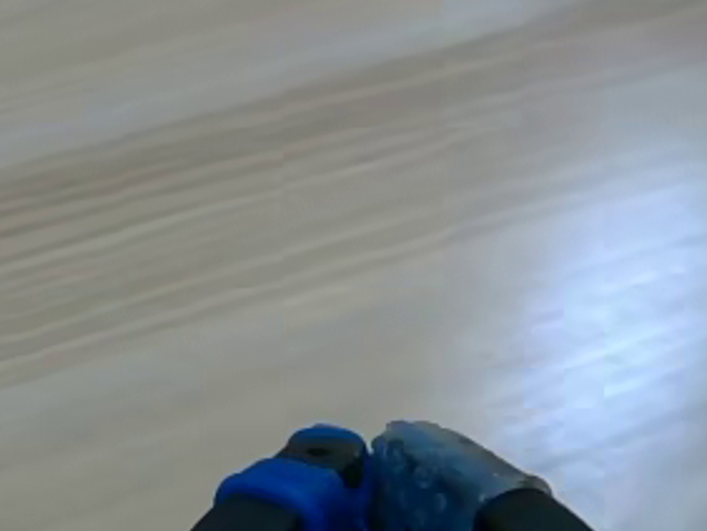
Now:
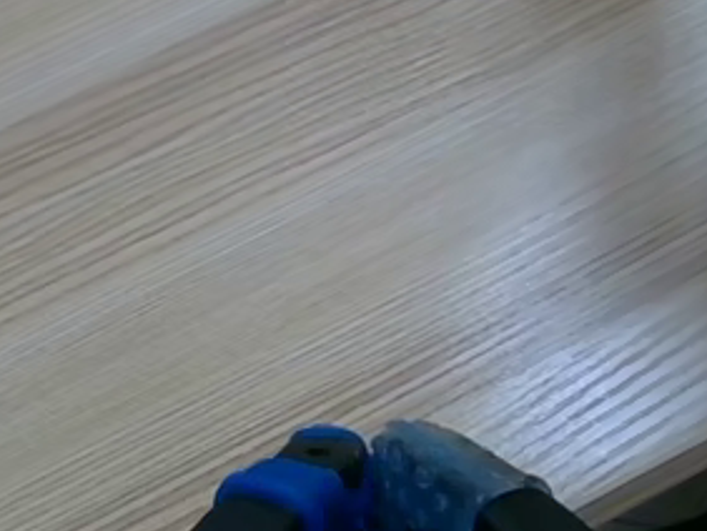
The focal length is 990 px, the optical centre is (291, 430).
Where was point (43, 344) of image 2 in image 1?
[212, 353]
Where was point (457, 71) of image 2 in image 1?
[661, 147]
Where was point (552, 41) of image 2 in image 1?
out of view
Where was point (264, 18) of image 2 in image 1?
[460, 57]
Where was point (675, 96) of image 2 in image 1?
out of view
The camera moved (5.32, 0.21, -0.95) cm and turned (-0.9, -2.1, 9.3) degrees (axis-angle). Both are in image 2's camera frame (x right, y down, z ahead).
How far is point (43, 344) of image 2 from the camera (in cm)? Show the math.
Match in image 1: (212, 353)
Lens distortion: small
With the camera's turn undone = (212, 353) rotated by (0.9, 2.1, -9.3) degrees = (236, 348)
Parallax in x = 236 − 43 = 193 px
Pixels from centre = 236 − 291 = -55 px
Depth = (focal length × move right − pixels from centre × move ahead) / parallax = (990 × 5.32 − (-55) × (-0.95)) / 193 = (5266.8 − 52.25) / 193 = 5214.55 / 193 = 27.0 cm
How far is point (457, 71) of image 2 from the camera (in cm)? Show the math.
Match in image 1: (661, 147)
Lens distortion: small
With the camera's turn undone = (661, 147) rotated by (0.9, 2.1, -9.3) degrees = (652, 66)
Parallax in x = 652 − 457 = 195 px
Pixels from centre = 652 − 291 = 361 px
Depth = (focal length × move right − pixels from centre × move ahead) / parallax = (990 × 5.32 − 361 × (-0.95)) / 195 = (5266.8 − (-342.95)) / 195 = 5609.75 / 195 = 28.8 cm
